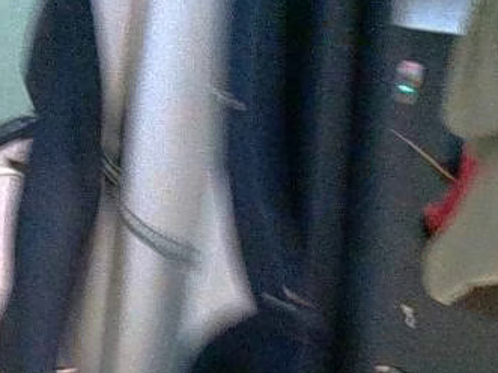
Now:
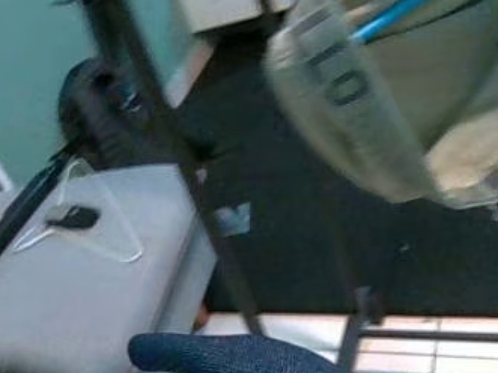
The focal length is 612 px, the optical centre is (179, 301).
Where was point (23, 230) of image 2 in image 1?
out of view
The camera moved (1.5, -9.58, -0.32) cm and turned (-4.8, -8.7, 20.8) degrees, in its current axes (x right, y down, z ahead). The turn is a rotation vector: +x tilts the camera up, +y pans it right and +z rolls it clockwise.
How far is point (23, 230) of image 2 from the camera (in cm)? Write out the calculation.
In image 1: out of view, so can't triangulate
Estimated depth ≈ 107.2 cm
